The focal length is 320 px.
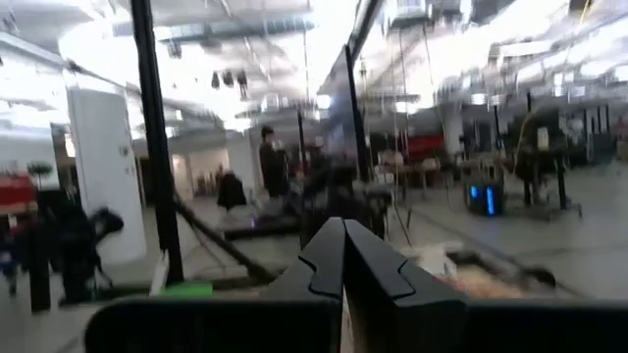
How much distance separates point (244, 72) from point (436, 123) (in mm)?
3252

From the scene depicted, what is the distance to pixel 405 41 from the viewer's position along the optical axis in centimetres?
451.3

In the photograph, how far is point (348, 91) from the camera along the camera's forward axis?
152.5cm

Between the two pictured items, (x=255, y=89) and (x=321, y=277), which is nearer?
(x=321, y=277)

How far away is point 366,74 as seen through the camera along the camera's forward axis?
488.5 cm

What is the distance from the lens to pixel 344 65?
1.61 meters

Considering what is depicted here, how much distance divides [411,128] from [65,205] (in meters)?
5.42

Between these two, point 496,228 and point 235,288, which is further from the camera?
point 496,228

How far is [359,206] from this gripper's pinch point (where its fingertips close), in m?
0.47

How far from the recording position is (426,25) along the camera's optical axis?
4.31m

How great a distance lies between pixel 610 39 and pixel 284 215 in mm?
5624

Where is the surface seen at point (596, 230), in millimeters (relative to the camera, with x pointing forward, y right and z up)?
(3534, 3155, -581)

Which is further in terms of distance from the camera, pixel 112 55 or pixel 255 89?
pixel 255 89

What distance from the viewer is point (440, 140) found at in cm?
548.0

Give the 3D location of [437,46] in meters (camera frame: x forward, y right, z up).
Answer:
(4.574, 1.773, 1.914)

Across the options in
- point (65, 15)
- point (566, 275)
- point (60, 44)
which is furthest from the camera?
point (60, 44)

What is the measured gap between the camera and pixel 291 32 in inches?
161.01

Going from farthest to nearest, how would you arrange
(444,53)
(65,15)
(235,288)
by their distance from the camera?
1. (444,53)
2. (65,15)
3. (235,288)

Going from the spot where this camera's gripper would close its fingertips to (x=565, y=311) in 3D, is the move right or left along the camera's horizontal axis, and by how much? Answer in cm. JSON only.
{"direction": "right", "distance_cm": 1.7}

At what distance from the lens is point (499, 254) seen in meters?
3.20

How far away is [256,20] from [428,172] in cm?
389.4

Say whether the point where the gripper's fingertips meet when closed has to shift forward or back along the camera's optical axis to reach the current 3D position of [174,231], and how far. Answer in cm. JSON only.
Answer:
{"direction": "forward", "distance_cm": 66.1}

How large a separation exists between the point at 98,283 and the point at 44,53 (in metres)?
4.08

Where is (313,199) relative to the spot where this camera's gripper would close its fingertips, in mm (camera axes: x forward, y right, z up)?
(502, -12, -21)

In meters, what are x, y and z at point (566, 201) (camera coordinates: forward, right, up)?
(4.541, 3.632, -0.324)

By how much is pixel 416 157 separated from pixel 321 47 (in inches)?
103.63

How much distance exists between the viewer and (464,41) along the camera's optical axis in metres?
4.53
